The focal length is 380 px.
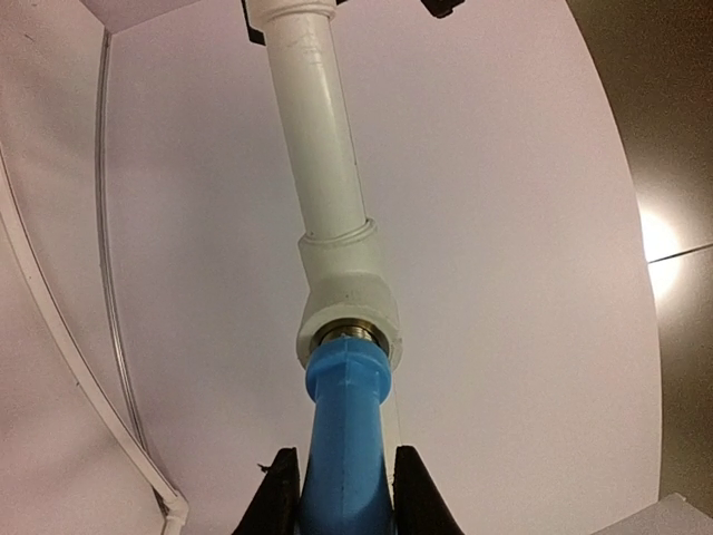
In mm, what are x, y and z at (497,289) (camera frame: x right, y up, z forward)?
(227, -31, 554)

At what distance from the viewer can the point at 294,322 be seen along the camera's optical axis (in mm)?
558

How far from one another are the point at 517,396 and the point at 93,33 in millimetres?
967

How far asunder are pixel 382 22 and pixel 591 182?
456mm

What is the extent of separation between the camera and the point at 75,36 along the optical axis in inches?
17.73

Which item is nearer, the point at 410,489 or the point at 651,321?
the point at 410,489

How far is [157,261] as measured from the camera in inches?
22.27

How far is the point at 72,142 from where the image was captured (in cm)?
46.4

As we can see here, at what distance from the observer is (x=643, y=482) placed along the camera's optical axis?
52.6cm

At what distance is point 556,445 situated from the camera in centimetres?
53.8

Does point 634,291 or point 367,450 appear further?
point 634,291

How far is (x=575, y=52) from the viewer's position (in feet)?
1.87

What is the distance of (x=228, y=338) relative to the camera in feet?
1.83

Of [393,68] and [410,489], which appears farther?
[393,68]

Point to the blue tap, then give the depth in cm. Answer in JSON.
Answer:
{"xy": [348, 440], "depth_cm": 8.3}

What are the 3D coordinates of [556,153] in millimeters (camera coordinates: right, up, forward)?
(350, 194, 562)

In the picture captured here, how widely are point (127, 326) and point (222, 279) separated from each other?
0.627 ft

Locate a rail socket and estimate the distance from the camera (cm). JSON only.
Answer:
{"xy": [348, 307], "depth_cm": 12.7}

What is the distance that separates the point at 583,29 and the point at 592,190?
35.3 centimetres
